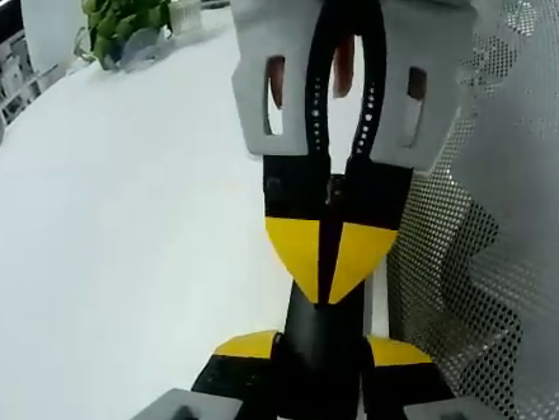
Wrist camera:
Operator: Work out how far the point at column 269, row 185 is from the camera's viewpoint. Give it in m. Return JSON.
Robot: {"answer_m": 0.101}
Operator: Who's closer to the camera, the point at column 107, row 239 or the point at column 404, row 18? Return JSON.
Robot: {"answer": "point at column 404, row 18"}
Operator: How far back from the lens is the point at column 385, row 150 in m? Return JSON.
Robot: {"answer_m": 0.085}
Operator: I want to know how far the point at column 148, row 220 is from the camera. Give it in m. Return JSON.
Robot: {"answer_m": 0.191}
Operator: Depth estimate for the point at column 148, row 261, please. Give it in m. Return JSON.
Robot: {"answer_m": 0.168}
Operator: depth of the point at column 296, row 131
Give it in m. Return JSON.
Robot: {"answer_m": 0.088}
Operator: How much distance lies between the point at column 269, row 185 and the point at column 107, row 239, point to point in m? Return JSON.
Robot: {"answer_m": 0.162}
